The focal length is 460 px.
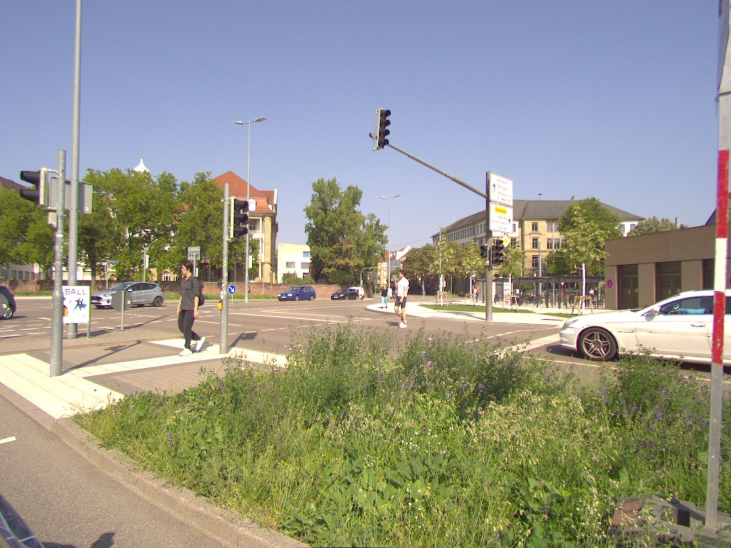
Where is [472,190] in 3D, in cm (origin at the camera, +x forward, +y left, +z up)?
(1821, -423, 321)

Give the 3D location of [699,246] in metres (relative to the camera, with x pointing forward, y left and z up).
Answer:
(24.18, -17.32, 1.38)

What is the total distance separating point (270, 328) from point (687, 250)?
22983 millimetres

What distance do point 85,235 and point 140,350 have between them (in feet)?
157

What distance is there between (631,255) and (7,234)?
78077 millimetres

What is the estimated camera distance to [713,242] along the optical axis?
23472mm

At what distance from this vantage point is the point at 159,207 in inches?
2641

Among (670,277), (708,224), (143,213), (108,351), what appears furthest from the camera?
(143,213)

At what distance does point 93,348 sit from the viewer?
1017cm

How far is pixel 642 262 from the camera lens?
2790cm

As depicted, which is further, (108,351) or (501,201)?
(501,201)

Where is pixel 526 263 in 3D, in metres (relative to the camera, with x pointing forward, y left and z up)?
(29.98, -10.42, 0.67)

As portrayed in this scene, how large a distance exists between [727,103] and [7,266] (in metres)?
95.3

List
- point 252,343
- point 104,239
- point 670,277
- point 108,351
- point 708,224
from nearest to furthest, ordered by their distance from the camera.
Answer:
point 108,351 → point 252,343 → point 708,224 → point 670,277 → point 104,239

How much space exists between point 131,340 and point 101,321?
8.30m

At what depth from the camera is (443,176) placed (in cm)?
1654

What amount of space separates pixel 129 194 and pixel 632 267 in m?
63.2

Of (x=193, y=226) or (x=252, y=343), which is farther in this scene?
(x=193, y=226)

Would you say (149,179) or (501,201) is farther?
(149,179)

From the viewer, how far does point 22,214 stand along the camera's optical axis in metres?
65.0

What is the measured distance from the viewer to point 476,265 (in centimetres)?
4014

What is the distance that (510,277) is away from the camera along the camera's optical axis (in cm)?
3031

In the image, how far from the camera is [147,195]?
65.2m
